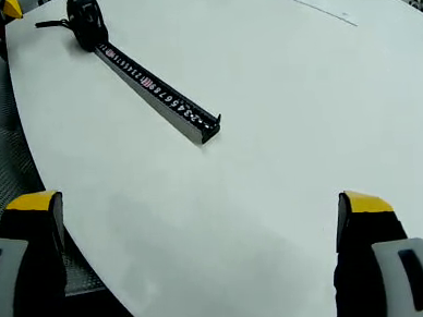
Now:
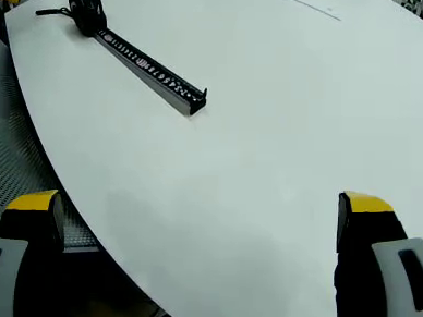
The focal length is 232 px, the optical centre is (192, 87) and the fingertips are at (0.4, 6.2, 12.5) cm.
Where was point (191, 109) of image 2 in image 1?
[203, 137]
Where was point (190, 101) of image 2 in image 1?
[201, 129]
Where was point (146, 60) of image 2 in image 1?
[151, 79]
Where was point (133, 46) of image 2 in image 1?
[137, 63]
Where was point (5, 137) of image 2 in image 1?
[0, 161]
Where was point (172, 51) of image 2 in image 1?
[179, 68]
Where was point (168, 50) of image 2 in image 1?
[175, 68]
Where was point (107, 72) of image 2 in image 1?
[109, 91]
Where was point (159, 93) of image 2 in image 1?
[167, 117]
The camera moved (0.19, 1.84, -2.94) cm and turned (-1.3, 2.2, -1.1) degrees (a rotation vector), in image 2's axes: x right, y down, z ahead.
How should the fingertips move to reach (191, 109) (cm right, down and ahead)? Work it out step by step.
Match in image 1: (203, 137)
Lens distortion: small
Without the rotation = (203, 137) rotated by (1.3, -2.2, 1.1) degrees = (193, 132)
Shift in y = 132 - 109 = 23 px
Pixels from centre = 132 - 87 = 45 px
Depth = (focal length * move down - pixels from centre * move ahead) / shift = (232 * 1.84 - 45 * (-2.94)) / 23 = (426.88 - (-132.3)) / 23 = 559.18 / 23 = 24.3 cm
Right of the camera = (x - centre x) * depth / focal length = (191 - 192) * 24.3 / 232 = -0.1 cm
Down from the camera = (y - centre y) * depth / focal length = (109 - 87) * 24.3 / 232 = 2.3 cm
Offset = (right, down, depth) - fingertips = (-0.1, 2.3, 24.3) - (0.4, 6.2, 12.5) = (-0.5, -3.9, 11.8) cm
Between the fingers? no
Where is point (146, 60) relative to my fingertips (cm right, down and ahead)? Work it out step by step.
Match in image 1: (151, 79)
Lens distortion: small
Without the rotation = (151, 79) rotated by (1.3, -2.2, 1.1) degrees = (142, 73)
Shift in y = 73 - 60 = 13 px
Pixels from centre = 73 - 87 = -14 px
Depth = (focal length * move down - pixels from centre * move ahead) / shift = (232 * 1.84 - (-14) * (-2.94)) / 13 = (426.88 - 41.16) / 13 = 385.72 / 13 = 29.7 cm
Right of the camera = (x - centre x) * depth / focal length = (146 - 192) * 29.7 / 232 = -5.9 cm
Down from the camera = (y - centre y) * depth / focal length = (60 - 87) * 29.7 / 232 = -3.5 cm
Offset = (right, down, depth) - fingertips = (-5.9, -3.5, 29.7) - (0.4, 6.2, 12.5) = (-6.3, -9.7, 17.2) cm
Between the fingers? no
